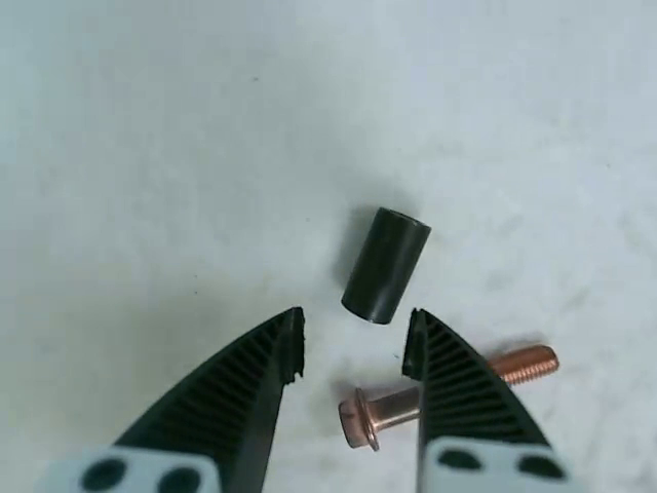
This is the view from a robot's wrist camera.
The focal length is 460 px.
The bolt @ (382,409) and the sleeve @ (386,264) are 2 in apart.
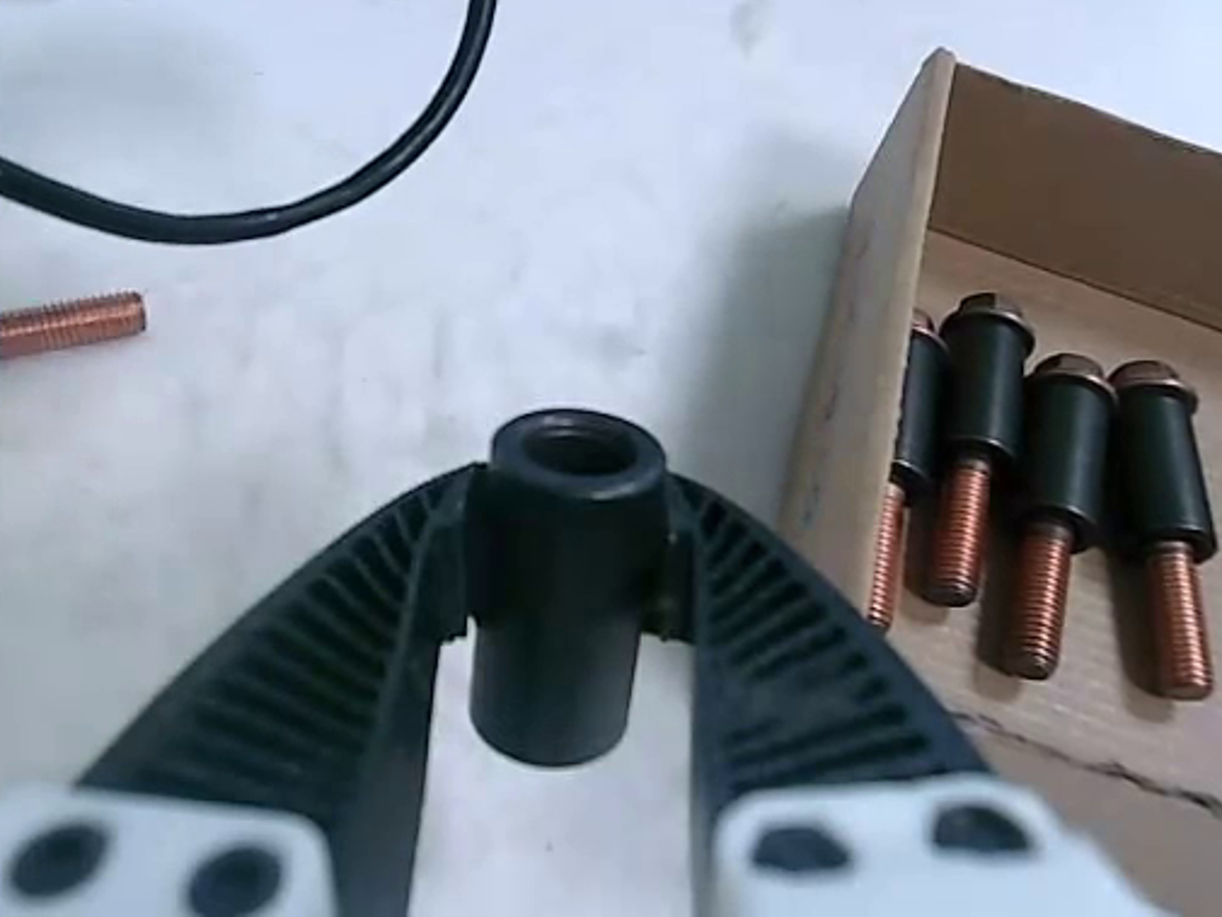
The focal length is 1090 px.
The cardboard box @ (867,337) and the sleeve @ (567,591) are 4 in apart.
